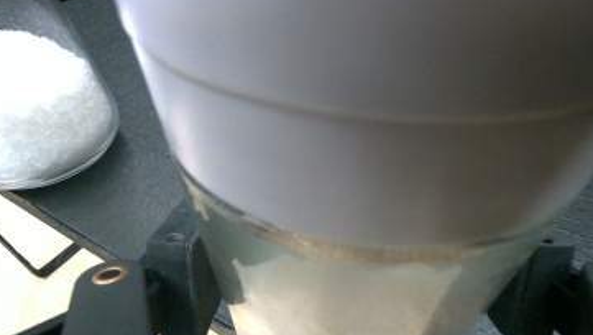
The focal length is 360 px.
the surface at [128, 279] depth value: 65mm
greater camera distance (the surface at [202, 270], the surface at [73, 327]): the surface at [202, 270]
camera range to the surface at [132, 281]: 65mm
estimated 3D distance, the surface at [45, 263] to the surface at [73, 327]: 418mm
distance between the surface at [128, 279] and the surface at [86, 256]: 394mm
depth order the surface at [110, 271] vs the surface at [86, 256] - farther: the surface at [86, 256]
point-to-point distance the surface at [132, 281]–the surface at [202, 270]: 15mm
the surface at [45, 263] range from camera: 390mm
